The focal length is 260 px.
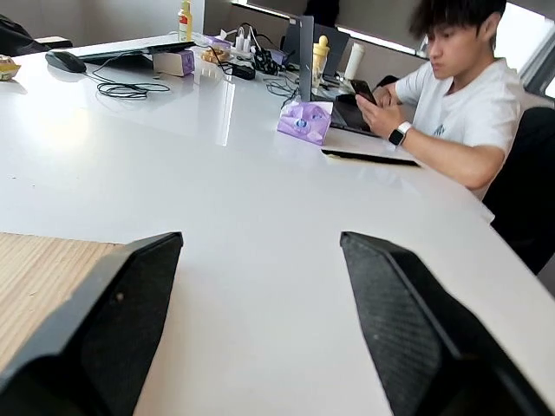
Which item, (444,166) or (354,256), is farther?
(444,166)

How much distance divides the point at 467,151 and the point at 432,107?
299 millimetres

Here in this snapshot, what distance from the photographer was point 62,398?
0.052 m

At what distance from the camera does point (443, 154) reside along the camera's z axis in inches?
25.17

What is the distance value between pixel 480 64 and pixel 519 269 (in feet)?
2.045

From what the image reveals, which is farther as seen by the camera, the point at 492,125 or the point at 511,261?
the point at 492,125

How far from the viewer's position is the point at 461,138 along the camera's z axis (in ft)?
2.383

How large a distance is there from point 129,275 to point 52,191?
321 mm

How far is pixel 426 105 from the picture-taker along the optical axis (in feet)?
2.856

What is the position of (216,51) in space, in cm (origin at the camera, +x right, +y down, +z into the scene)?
(-21.6, -68.3, 104.9)

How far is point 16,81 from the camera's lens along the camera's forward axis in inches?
20.12

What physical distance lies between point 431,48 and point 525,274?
65.4cm

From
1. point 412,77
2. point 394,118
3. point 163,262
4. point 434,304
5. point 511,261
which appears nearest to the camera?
point 434,304

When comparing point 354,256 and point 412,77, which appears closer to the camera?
point 354,256

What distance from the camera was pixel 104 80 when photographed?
0.628 m

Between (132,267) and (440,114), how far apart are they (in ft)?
3.246

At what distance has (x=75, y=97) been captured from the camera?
1.693 ft

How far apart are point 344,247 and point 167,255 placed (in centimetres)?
6.6

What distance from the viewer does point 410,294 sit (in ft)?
0.200

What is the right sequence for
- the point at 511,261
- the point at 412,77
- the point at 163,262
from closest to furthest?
the point at 163,262 < the point at 511,261 < the point at 412,77

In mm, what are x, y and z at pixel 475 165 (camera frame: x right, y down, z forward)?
(470, -132, 604)

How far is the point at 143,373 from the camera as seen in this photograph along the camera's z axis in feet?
0.240

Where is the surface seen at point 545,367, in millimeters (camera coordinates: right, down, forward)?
(291, 153, 271)
